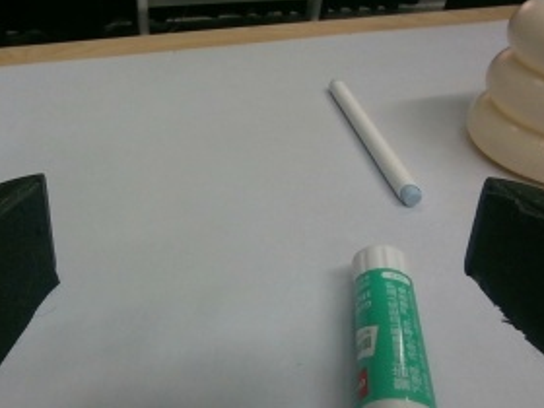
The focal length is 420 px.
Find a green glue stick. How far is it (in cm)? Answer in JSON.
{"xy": [393, 364], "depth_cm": 14.5}
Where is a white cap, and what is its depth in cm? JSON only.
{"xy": [381, 257], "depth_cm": 18.4}
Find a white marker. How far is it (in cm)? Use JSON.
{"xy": [389, 164], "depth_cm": 26.3}
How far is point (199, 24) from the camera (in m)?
2.050
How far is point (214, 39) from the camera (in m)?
0.489
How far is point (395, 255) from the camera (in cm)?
18.5
